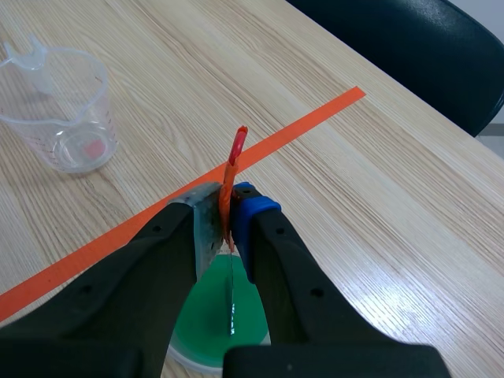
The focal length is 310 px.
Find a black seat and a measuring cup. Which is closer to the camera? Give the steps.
Black seat: at (433, 47), depth ~ 43.8 cm
Measuring cup: at (53, 88), depth ~ 31.4 cm
Comparison: 31.4 < 43.8
Closer to the camera: measuring cup
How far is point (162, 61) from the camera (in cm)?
40.8
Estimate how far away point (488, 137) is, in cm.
148.7
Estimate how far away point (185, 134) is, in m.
0.350
